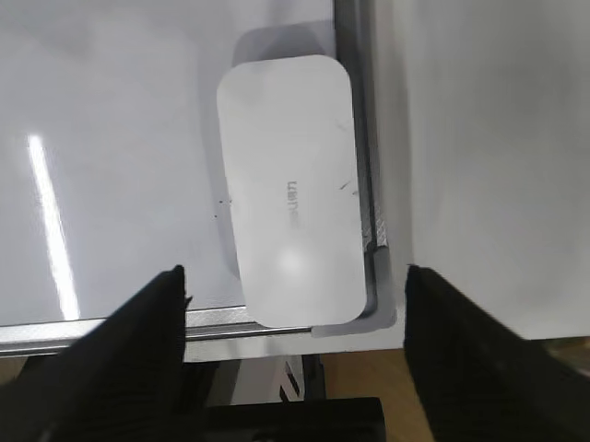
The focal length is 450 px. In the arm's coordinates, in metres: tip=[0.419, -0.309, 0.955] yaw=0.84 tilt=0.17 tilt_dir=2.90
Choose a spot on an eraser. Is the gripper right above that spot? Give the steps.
Eraser: pixel (290, 188)
Where the gripper would land: (305, 203)
Error right in the image ~ -0.007 m
Error up in the image ~ 0.007 m
Image right, in the arm's axes = (cos(yaw), sin(yaw)) = (cos(0.84), sin(0.84)) = (0.667, 0.745)
Image up, in the arm's axes = (-sin(yaw), cos(yaw)) = (-0.745, 0.667)
Move = error right * image right + error up * image up = -0.007 * (0.667, 0.745) + 0.007 * (-0.745, 0.667) = (-0.010, -0.001) m
New position = tip + move = (0.419, -0.309) + (-0.010, -0.001) = (0.409, -0.310) m
Distance to move = sqrt((-0.010)**2 + (-0.001)**2) = 0.010 m
Lined up (within 0.02 m)? 0.010 < 0.02, so yes
